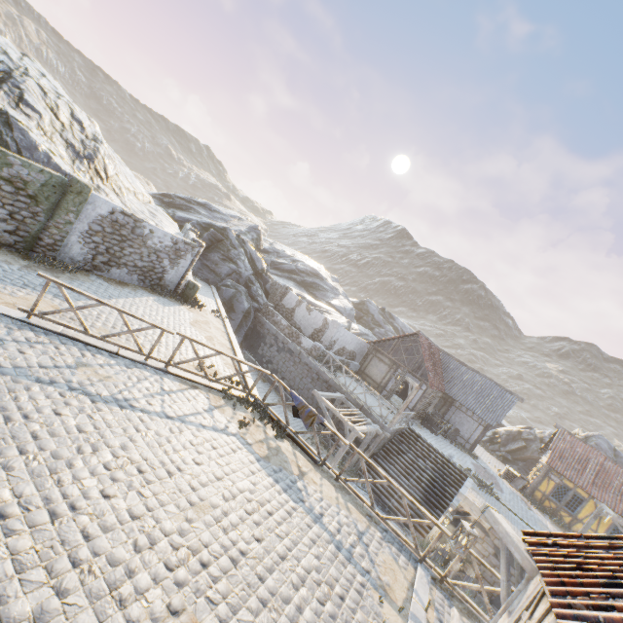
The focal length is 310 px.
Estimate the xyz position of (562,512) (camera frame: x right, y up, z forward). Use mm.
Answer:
(17590, -14106, 21859)

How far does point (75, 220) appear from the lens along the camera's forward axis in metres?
11.4

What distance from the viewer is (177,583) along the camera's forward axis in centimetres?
449

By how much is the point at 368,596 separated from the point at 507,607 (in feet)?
8.64

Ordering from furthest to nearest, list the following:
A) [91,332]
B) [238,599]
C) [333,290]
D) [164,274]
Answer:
[333,290] > [164,274] > [91,332] > [238,599]

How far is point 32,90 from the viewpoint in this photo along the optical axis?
1546 cm

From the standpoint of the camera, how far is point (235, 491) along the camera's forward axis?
6742 mm

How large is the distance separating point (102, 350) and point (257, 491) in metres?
5.57

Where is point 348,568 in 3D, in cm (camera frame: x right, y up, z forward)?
(80, -550, 665)

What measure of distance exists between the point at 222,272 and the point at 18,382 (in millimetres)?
19733

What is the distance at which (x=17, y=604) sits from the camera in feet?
11.1

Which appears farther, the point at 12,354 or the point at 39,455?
the point at 12,354

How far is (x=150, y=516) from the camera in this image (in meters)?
5.14

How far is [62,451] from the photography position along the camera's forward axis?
5.27m

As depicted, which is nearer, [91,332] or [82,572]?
[82,572]

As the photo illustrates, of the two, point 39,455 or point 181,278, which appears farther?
point 181,278

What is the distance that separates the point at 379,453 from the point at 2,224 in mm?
20688

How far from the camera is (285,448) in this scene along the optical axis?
31.2ft

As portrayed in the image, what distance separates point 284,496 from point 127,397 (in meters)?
4.45

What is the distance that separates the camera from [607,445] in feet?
95.6

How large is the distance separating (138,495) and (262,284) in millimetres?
23423

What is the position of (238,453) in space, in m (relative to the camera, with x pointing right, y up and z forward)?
(-1.86, -3.63, 7.99)

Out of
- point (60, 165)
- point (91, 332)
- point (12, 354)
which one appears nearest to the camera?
point (12, 354)
